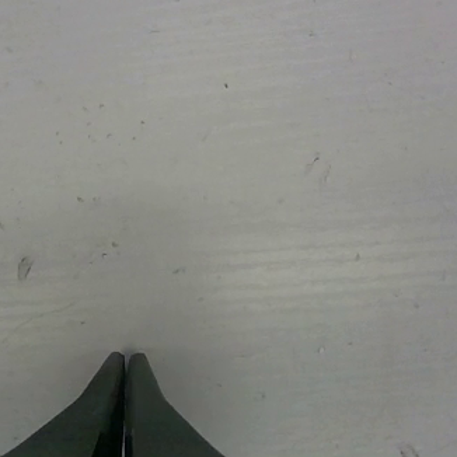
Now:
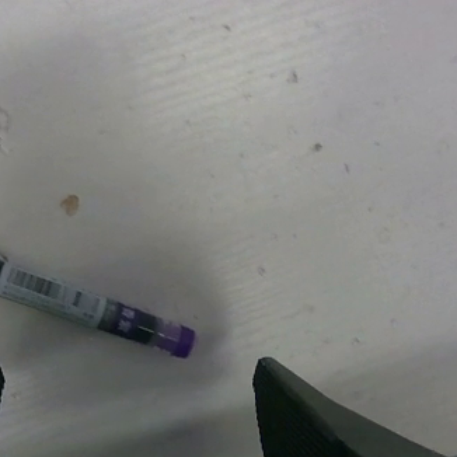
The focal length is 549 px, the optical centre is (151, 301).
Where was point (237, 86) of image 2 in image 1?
out of view
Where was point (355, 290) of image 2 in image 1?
out of view
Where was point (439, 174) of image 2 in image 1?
out of view
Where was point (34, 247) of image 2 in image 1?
out of view
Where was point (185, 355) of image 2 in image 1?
out of view
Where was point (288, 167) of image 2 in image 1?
out of view
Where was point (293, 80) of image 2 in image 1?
out of view
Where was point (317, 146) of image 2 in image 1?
out of view
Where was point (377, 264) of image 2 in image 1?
out of view
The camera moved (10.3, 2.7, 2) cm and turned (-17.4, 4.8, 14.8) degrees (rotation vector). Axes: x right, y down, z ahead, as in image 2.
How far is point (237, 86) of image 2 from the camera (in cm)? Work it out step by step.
In image 1: out of view, so can't triangulate
Estimated depth ~ 14.4 cm
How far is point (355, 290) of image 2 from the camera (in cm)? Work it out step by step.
In image 1: out of view, so can't triangulate
Estimated depth ~ 16.7 cm
